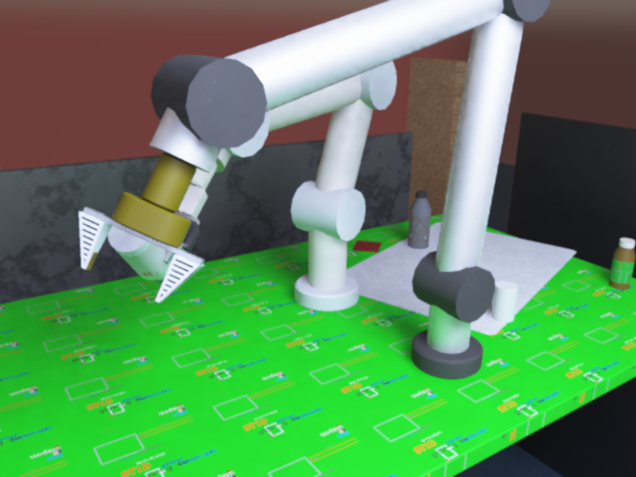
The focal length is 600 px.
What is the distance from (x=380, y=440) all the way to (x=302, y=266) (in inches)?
25.11

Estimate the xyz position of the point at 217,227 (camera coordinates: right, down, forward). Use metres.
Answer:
(-0.270, -0.029, 1.614)

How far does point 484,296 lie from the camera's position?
3.039 feet

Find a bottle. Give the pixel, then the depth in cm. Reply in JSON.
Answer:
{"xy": [623, 265], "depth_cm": 127.0}

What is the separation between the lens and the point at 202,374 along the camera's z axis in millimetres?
956

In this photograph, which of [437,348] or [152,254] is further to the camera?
[437,348]

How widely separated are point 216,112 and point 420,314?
69.6 centimetres

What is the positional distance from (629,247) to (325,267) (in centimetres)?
66.2

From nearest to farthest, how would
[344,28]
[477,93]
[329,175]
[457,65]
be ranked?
[344,28] → [477,93] → [329,175] → [457,65]

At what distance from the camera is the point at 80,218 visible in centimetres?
62.7

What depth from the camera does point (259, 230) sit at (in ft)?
5.545

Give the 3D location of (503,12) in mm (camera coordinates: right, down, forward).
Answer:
(252, -307, 807)

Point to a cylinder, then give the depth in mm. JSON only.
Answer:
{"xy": [504, 301], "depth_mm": 1120}

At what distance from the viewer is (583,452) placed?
1.922 meters

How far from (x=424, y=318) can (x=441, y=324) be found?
205 mm

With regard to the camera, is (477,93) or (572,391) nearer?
(477,93)

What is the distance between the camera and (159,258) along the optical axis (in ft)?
2.665

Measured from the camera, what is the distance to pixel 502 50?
0.823 m

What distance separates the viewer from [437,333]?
95.3 cm
